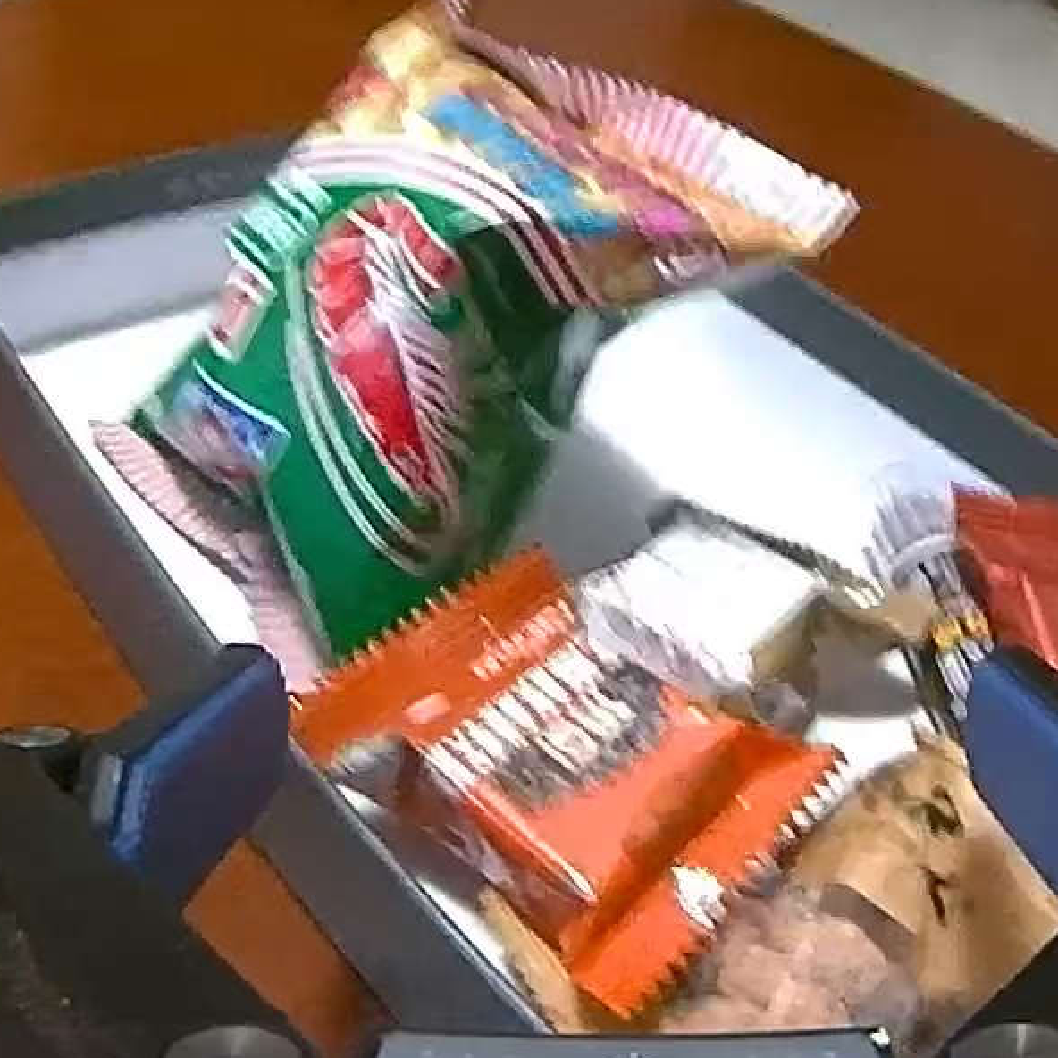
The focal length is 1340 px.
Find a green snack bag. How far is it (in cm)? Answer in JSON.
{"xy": [358, 424], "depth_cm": 21.1}
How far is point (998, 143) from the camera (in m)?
0.551
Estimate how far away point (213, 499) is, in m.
0.255
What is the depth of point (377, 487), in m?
0.211
